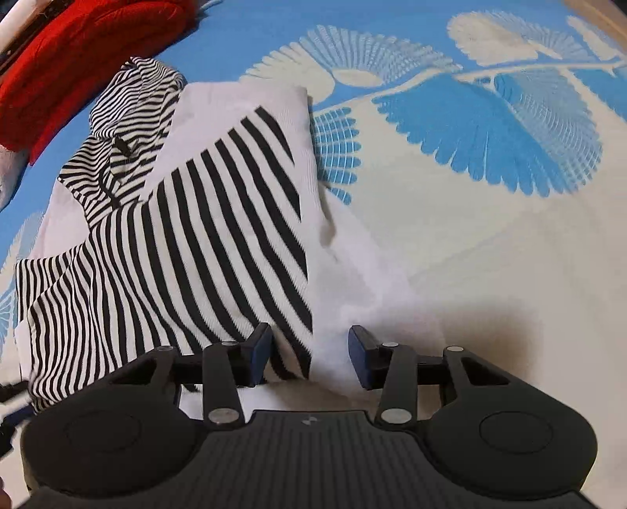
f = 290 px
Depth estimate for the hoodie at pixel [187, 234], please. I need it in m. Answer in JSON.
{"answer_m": 0.216}
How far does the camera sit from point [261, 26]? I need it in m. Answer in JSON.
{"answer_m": 0.348}
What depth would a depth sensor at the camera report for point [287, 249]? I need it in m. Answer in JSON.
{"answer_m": 0.186}
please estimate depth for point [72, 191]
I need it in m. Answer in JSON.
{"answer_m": 0.293}
